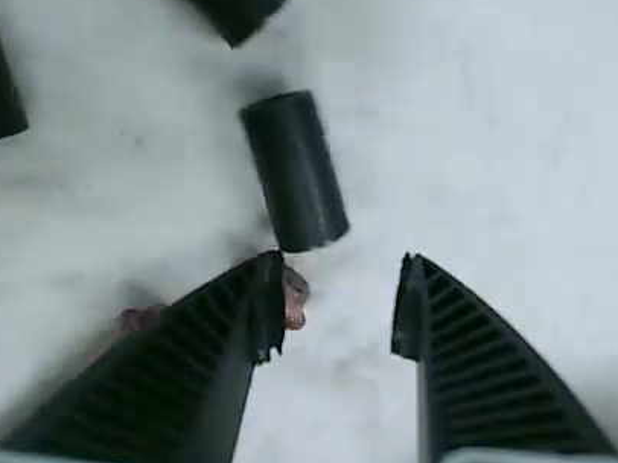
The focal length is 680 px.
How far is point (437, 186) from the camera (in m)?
0.18
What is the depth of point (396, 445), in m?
0.19
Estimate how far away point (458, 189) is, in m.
0.18
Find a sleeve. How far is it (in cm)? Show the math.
Position in the image: (293, 171)
Edges: (275, 96), (318, 247)
Size in the image = √((318 - 275)² + (247 - 96)²) = 157 px
Physical size ≈ 3.5 cm
Depth = focal length × physical size / size in the image = 680 × 3.5 / 157 = 15.2 cm
